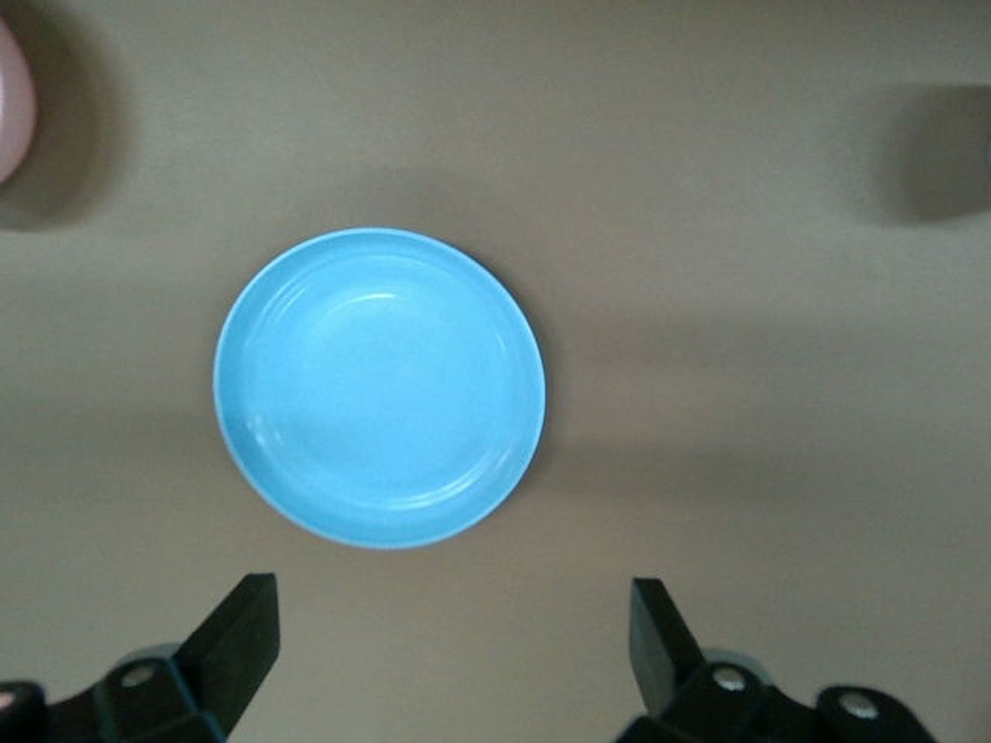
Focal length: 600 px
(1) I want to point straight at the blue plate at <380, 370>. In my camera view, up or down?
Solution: up
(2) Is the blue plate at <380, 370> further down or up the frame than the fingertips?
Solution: up
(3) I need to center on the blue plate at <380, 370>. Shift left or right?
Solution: left
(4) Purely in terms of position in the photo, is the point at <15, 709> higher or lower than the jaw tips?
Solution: lower
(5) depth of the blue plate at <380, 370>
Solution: 375 millimetres
